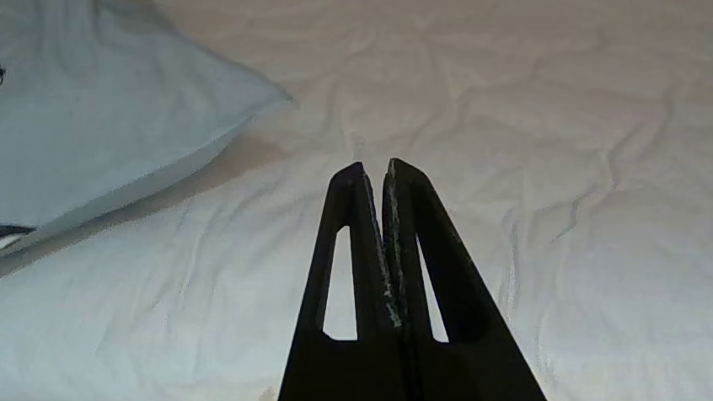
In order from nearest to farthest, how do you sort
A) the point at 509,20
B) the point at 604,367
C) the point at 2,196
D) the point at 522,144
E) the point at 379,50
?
the point at 2,196, the point at 604,367, the point at 522,144, the point at 379,50, the point at 509,20

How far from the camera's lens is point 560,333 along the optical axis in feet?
1.510

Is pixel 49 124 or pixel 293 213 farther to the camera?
pixel 293 213

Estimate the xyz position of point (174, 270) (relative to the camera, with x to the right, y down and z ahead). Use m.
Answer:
(-0.155, 0.060, 0.464)

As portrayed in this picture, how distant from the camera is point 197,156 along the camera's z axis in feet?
1.510

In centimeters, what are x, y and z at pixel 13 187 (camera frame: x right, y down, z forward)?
(-25.7, -1.0, 40.2)

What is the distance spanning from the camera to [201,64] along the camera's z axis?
18.57 inches

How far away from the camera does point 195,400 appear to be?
41.9cm

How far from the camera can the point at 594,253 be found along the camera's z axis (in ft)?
1.698

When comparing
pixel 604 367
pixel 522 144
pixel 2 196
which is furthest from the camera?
pixel 522 144

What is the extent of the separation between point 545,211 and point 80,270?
1.440 feet

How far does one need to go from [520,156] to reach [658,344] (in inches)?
9.79

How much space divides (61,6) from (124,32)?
2.48 inches

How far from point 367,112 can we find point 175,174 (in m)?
0.293

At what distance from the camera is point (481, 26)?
95.1 cm

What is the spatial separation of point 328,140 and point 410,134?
100mm

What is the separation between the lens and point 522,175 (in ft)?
1.970

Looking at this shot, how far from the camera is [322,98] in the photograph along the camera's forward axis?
711 millimetres

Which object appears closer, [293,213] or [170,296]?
[170,296]

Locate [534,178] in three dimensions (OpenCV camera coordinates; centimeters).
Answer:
(19.4, -2.4, 59.9)

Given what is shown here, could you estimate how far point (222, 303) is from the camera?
1.458 ft

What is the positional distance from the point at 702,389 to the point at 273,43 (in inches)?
27.27
